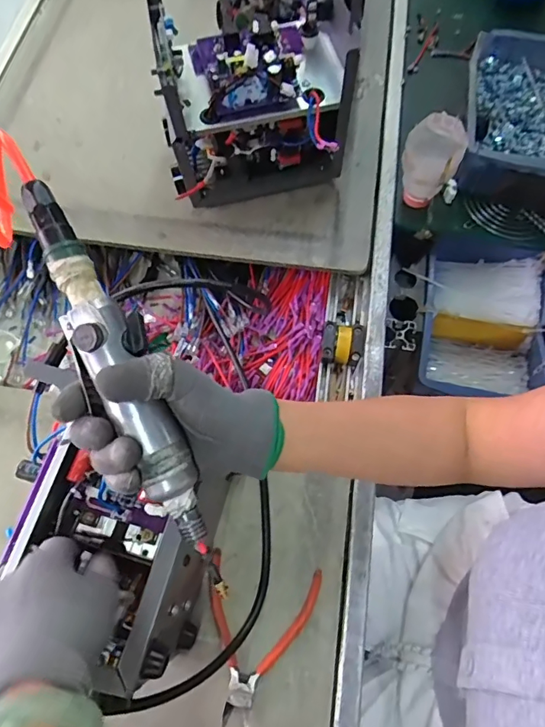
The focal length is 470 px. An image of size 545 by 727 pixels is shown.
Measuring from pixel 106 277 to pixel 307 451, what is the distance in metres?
0.471

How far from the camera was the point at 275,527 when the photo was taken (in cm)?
49.3

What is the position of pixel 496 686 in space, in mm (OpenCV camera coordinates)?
(118, 170, 242)

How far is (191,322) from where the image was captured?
0.633 meters

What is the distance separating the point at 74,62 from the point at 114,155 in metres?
0.187

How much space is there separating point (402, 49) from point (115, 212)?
0.519 meters

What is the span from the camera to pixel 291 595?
465mm

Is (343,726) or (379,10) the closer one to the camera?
(343,726)

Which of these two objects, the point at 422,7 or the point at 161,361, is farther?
the point at 422,7

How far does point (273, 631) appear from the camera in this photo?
45.3 cm

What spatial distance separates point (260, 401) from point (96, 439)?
0.383 ft

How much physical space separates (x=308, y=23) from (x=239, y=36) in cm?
8.4

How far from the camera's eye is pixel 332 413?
376 mm

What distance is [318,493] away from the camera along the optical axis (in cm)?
50.1

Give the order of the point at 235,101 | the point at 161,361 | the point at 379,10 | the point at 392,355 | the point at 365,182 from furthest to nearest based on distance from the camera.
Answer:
the point at 379,10 > the point at 365,182 > the point at 392,355 > the point at 235,101 > the point at 161,361

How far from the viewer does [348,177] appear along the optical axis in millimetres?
664

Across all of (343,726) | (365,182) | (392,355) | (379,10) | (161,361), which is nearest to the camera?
(161,361)

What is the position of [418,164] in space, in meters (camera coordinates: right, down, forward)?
(0.168, -0.228, 0.535)

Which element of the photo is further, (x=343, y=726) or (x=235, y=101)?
(x=235, y=101)

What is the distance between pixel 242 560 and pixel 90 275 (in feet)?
1.042

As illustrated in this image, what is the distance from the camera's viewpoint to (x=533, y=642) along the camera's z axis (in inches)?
9.41

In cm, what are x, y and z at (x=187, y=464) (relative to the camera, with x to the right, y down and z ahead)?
(-5.8, 7.0, 32.5)

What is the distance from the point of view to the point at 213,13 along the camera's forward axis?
73.8cm
